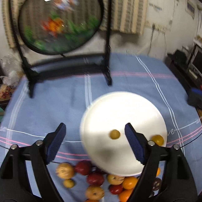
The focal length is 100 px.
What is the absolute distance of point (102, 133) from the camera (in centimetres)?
25.3

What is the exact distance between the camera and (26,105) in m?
0.29

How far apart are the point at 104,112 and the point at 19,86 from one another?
1.408 ft

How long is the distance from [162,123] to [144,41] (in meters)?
1.01

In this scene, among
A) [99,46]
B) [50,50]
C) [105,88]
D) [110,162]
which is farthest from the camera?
[99,46]

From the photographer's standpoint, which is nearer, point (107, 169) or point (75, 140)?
point (107, 169)

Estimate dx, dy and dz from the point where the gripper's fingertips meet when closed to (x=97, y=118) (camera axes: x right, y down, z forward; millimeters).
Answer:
(-2, 19, 144)

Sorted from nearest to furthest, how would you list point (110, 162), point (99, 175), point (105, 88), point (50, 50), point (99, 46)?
point (99, 175), point (110, 162), point (50, 50), point (105, 88), point (99, 46)

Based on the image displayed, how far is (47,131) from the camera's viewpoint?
244mm

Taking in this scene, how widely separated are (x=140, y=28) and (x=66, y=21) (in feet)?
2.51

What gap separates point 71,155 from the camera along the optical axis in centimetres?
21.1

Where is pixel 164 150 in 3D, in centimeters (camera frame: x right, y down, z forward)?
(6.0, 4.6, 6.6)

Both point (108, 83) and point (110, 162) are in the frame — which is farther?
point (108, 83)

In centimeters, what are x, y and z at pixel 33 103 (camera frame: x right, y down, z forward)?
(-25.9, 1.3, 30.1)

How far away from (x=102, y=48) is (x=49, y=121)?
3.085ft

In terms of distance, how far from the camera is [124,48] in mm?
947

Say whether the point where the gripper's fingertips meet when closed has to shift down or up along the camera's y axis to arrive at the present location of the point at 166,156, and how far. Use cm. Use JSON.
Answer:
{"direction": "down", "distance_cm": 1.8}

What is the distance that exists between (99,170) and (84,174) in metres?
0.04

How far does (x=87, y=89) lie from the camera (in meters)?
0.36

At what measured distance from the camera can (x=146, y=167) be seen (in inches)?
1.90

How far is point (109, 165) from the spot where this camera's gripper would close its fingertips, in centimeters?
14.3

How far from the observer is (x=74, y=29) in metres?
0.24

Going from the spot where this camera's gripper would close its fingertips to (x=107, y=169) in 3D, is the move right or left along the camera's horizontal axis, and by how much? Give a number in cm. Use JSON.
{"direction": "right", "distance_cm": 2.5}

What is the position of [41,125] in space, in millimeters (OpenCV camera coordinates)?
(-188, 80, 253)

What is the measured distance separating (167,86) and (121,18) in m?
0.67

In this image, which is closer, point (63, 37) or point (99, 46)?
point (63, 37)

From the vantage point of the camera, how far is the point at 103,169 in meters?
0.17
